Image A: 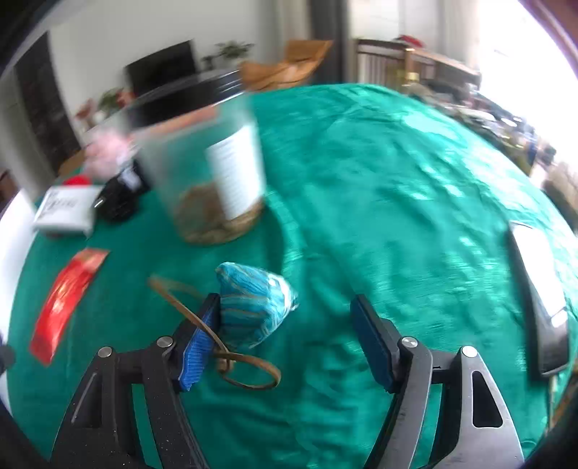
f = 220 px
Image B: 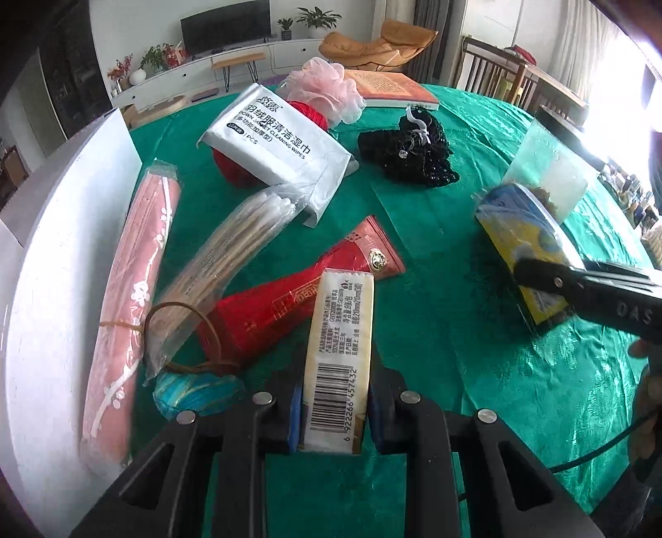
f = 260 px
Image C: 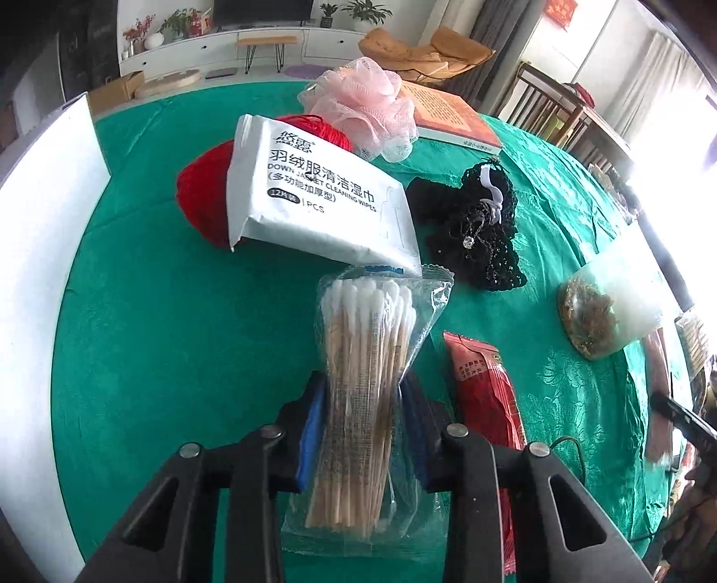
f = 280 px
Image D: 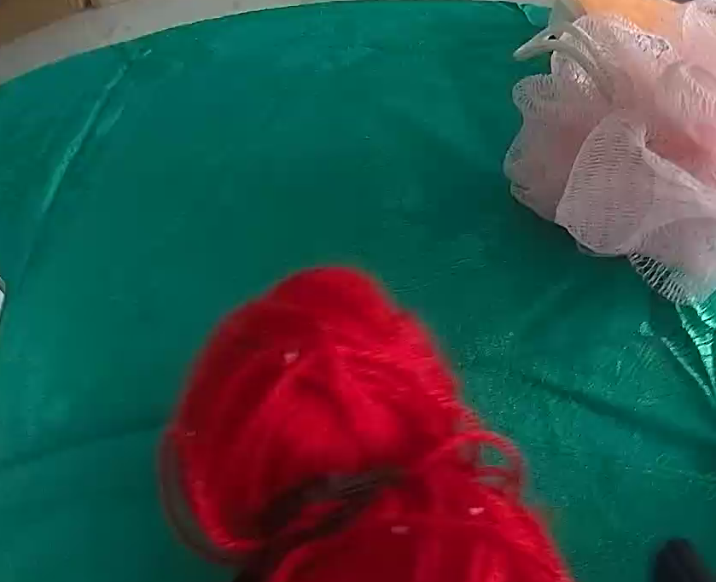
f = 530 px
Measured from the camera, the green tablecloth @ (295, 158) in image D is 21.0 centimetres away.
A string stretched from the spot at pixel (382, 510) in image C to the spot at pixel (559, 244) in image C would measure 29.7 centimetres.
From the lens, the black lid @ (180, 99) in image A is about 8.1 centimetres away.
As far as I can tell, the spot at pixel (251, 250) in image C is 15.7 centimetres from the camera.
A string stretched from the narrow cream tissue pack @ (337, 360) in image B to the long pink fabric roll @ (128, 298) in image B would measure 11.0 centimetres.
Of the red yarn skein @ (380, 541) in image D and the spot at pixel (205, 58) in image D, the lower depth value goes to the red yarn skein @ (380, 541) in image D.
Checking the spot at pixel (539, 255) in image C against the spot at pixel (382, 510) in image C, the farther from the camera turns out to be the spot at pixel (539, 255) in image C.
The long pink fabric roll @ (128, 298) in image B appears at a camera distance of 10.0 centimetres.
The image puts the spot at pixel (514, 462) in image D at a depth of 12.6 centimetres.
